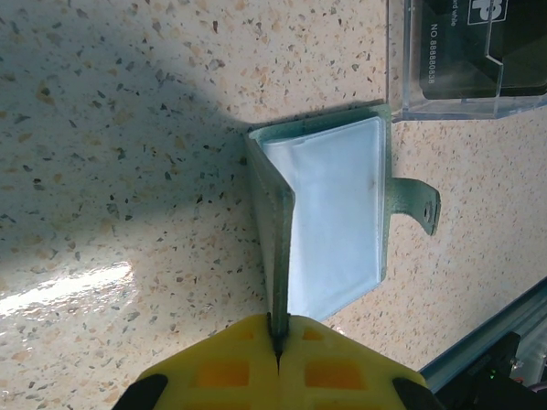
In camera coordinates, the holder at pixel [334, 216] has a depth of 0.171 m.
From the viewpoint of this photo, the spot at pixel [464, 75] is 0.172 m away.
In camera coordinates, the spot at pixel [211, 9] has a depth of 0.117 m.
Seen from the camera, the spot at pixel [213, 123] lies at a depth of 0.128 m.
